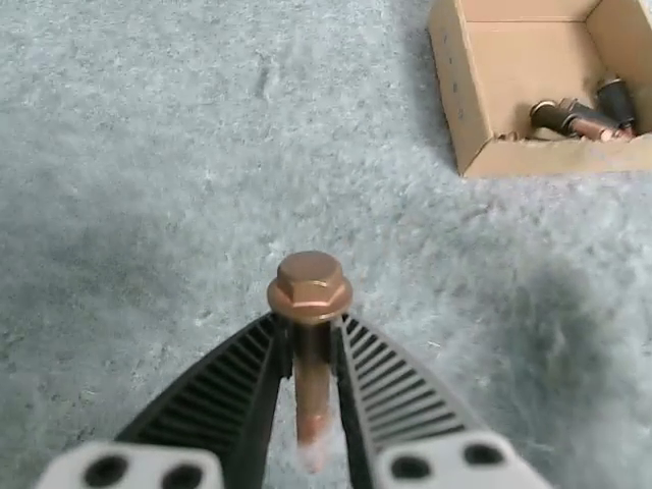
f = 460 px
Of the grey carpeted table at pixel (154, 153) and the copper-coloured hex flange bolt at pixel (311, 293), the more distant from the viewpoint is the grey carpeted table.
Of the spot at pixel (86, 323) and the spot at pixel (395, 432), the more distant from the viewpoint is the spot at pixel (86, 323).
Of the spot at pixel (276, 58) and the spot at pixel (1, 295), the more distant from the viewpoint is the spot at pixel (276, 58).
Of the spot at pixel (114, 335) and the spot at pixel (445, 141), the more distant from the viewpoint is the spot at pixel (445, 141).
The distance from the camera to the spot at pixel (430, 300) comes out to 29.2 cm.
